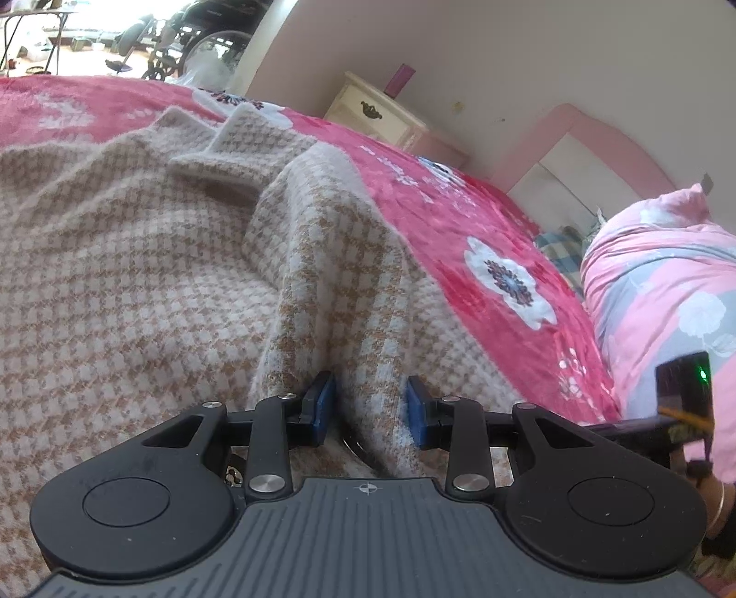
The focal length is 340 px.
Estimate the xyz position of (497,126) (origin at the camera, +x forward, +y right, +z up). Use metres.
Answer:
(1.344, 0.581, 0.809)

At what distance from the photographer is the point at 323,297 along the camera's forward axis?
0.150 m

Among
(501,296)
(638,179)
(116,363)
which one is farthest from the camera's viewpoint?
(638,179)

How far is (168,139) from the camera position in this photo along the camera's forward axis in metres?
0.285

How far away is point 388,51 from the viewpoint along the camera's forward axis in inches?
53.66

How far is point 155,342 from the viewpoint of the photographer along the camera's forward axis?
162mm

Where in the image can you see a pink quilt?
(663, 285)

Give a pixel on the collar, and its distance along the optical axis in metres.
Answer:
(230, 152), 0.260 metres

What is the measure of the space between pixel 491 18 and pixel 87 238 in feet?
6.348

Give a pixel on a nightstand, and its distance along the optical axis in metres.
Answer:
[377,115], 1.258 metres

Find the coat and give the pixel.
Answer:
(138, 276)

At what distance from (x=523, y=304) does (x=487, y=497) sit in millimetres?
585

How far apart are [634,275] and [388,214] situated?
0.577 m

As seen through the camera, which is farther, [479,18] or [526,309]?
[479,18]

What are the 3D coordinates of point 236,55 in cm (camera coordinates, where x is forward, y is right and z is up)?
(134.7, -67.8, 128.1)

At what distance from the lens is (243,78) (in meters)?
1.303

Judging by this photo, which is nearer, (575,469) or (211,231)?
(575,469)

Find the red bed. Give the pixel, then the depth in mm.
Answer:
(460, 221), 717 mm

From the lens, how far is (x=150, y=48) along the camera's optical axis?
50.36 inches

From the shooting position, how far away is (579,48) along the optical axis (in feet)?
3.244

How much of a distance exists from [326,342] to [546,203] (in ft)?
4.198

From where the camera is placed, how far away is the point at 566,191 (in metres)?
1.099
